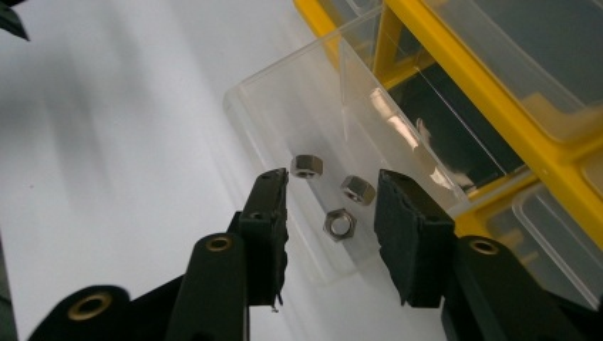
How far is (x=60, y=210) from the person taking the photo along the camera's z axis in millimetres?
278

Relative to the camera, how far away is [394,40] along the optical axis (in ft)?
0.694

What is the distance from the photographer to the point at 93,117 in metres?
0.309

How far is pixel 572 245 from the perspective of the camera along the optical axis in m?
0.142

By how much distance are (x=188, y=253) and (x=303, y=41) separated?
225 millimetres

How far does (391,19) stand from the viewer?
19.0cm

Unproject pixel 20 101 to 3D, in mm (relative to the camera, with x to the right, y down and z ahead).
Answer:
(-299, -73, 327)

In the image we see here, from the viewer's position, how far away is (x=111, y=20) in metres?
0.352

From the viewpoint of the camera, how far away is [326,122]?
0.272 metres

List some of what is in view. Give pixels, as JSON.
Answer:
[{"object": "clear drawer", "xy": [285, 112]}]

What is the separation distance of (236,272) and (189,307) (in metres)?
0.011

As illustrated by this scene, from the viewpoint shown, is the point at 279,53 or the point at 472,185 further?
the point at 279,53

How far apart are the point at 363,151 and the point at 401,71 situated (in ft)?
0.232

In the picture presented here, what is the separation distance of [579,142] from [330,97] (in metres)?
0.153

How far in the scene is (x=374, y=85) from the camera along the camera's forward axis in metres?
0.171

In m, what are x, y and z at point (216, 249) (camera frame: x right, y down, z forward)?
(-0.018, 0.017, 0.068)

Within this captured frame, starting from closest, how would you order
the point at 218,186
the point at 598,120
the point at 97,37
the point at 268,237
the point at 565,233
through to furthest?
the point at 268,237 → the point at 598,120 → the point at 565,233 → the point at 218,186 → the point at 97,37

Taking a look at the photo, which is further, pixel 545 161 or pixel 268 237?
pixel 545 161
